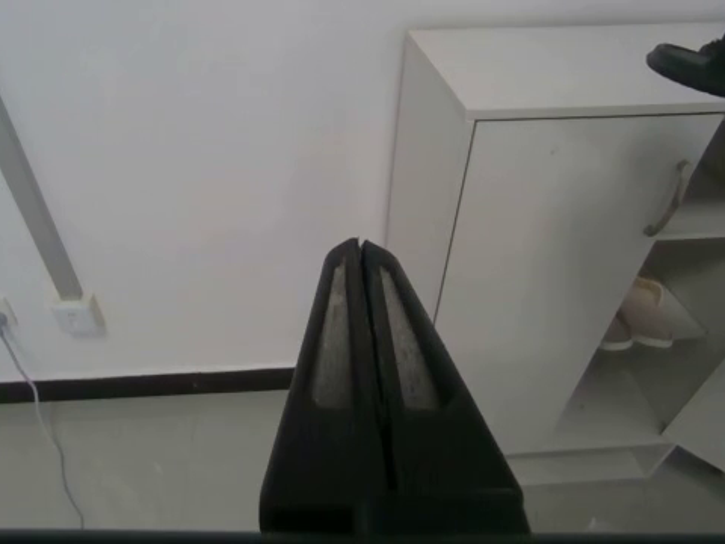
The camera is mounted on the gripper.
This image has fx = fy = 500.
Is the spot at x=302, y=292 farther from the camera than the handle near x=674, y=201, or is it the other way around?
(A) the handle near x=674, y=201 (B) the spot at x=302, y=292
(B) the spot at x=302, y=292
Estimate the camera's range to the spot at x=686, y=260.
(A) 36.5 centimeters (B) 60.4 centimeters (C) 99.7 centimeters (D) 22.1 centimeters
(C) 99.7 centimeters
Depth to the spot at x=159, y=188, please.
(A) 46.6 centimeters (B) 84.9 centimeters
(B) 84.9 centimeters
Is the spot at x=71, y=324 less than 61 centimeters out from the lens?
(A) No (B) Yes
(A) No
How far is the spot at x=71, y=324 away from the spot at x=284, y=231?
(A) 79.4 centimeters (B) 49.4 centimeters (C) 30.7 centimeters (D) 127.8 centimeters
(B) 49.4 centimeters
